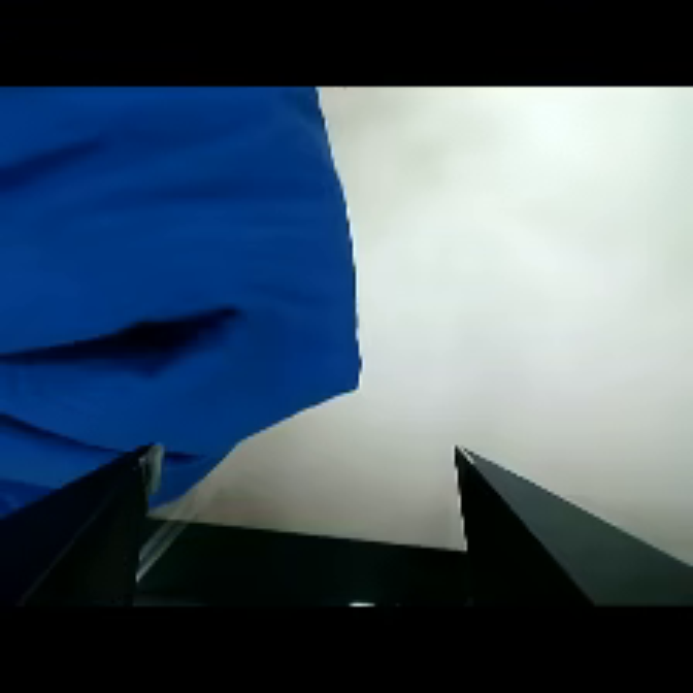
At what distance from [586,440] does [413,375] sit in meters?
0.076

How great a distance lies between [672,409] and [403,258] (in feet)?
0.405

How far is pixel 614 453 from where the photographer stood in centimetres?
29.2

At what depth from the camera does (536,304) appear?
288 mm

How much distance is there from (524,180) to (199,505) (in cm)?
20.0

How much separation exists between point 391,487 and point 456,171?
13.7cm

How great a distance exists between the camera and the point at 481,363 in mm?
297

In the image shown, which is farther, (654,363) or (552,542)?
(654,363)

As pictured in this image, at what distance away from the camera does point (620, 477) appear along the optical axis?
0.294 metres

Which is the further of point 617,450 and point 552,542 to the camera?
point 617,450

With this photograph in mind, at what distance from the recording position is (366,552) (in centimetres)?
32.4

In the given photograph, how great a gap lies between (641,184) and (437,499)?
0.495 feet

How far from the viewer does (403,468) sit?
31.3cm

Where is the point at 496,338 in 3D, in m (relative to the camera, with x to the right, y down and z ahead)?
(0.081, -0.019, 0.294)

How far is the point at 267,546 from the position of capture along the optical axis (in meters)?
0.330

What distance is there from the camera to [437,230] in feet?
0.955

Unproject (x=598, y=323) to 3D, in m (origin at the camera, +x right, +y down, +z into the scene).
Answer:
(0.120, -0.024, 0.285)

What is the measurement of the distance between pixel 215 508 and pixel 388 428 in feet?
0.295

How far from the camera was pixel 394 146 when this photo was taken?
0.950 ft

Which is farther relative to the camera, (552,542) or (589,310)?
(589,310)

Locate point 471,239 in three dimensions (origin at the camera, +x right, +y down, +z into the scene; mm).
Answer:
(70, -59, 289)
